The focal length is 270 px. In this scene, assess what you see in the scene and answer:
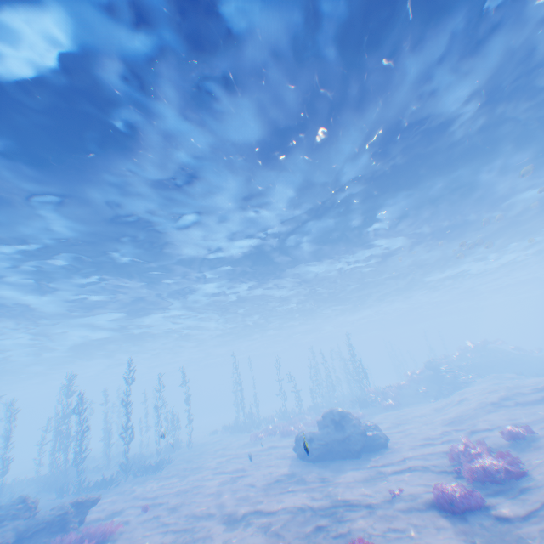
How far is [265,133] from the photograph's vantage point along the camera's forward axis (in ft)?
33.4

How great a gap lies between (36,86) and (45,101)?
0.43 meters

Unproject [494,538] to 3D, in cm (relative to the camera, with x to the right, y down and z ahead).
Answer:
(502, 602, 615)

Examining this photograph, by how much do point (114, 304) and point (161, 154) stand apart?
17.3m

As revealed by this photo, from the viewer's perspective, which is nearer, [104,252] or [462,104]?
[462,104]

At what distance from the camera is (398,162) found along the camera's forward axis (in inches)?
516

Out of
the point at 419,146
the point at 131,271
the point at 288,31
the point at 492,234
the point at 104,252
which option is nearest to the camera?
the point at 288,31

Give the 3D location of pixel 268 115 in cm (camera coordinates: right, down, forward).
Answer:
(-13, -550, 953)

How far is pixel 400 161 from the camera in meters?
13.1

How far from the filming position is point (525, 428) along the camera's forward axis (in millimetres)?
10570

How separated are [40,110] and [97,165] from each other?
2252 millimetres

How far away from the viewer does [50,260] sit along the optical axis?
15266mm

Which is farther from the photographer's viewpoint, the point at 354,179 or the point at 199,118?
the point at 354,179

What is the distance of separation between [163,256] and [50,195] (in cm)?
679

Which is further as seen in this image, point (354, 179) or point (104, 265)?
point (104, 265)

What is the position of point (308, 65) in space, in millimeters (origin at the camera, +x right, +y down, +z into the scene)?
(1123, -6284, 8258)

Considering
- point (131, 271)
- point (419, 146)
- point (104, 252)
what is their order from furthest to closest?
point (131, 271)
point (104, 252)
point (419, 146)

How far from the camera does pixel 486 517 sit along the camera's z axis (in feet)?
22.8

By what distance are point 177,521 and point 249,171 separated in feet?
46.9

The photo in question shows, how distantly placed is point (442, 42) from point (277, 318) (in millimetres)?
34073

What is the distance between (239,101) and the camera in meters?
8.90

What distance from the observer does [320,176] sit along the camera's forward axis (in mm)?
12969

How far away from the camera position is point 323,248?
2044 cm
